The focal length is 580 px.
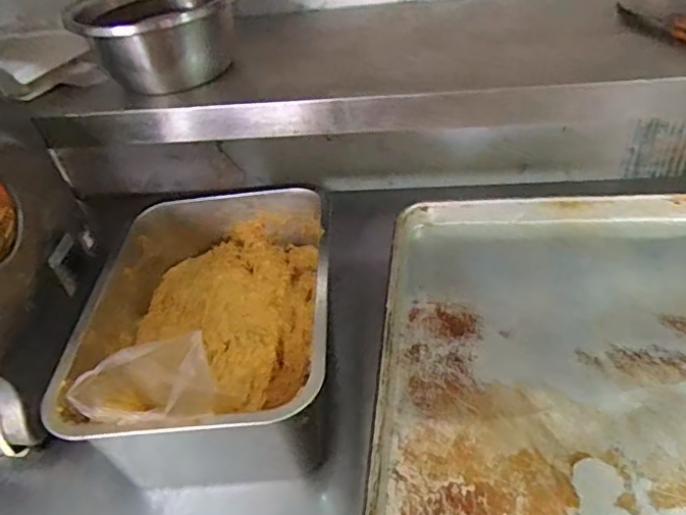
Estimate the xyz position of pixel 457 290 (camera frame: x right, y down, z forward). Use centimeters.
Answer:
(12.2, 3.5, 61.4)

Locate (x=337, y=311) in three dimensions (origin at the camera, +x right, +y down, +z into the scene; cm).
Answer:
(-0.7, 7.6, 81.0)

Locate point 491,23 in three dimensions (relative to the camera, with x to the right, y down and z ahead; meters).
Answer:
(0.186, -0.292, 0.716)

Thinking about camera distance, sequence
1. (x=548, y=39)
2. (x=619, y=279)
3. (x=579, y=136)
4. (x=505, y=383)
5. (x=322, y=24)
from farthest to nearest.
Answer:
(x=579, y=136) > (x=322, y=24) > (x=548, y=39) > (x=619, y=279) > (x=505, y=383)

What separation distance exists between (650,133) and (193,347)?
2.568ft

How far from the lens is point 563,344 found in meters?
0.54

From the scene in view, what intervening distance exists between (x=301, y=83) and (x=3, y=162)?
0.36 metres

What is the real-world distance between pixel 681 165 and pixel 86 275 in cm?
91.0

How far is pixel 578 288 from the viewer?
59.1 cm

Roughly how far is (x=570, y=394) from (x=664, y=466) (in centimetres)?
8.8

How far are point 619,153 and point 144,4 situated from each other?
0.74 metres

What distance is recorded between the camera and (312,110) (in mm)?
628

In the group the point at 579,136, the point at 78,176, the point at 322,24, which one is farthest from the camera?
the point at 78,176

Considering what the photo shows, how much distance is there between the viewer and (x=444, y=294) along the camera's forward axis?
1.997 ft

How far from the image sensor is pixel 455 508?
0.44 meters

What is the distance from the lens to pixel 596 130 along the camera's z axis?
0.91 meters

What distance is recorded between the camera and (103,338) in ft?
2.10

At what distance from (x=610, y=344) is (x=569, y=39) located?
0.35 m

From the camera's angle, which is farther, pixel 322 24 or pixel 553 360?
pixel 322 24

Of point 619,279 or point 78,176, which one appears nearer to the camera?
point 619,279

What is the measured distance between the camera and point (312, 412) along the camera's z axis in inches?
26.26

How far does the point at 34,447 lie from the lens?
2.156 feet

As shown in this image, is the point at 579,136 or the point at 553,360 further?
the point at 579,136
